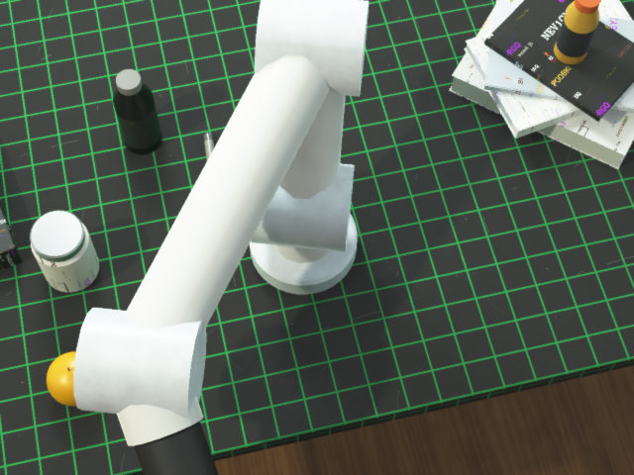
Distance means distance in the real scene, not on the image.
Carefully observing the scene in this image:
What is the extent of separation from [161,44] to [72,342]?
45.0cm

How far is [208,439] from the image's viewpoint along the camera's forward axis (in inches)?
51.35

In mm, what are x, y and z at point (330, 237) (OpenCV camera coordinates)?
(15, -1, 1276)

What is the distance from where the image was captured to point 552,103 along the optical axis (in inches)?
57.11

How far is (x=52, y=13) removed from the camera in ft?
5.18

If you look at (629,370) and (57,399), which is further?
(629,370)

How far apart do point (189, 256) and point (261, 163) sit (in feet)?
0.39

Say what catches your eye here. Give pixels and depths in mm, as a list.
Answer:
- bottle (577, 31): 1393 mm

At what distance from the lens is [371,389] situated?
4.373 ft

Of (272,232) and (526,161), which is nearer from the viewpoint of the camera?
(272,232)

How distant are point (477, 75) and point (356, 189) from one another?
22.7 cm

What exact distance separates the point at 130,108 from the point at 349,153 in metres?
0.29

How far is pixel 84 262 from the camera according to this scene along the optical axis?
4.387ft

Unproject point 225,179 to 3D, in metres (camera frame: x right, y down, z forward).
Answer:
(-0.091, -0.058, 1.121)

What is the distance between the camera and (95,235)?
142.2 cm

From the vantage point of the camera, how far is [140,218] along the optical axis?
143.3 centimetres

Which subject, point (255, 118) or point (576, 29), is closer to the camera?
point (255, 118)

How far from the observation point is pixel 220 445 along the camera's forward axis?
4.269ft
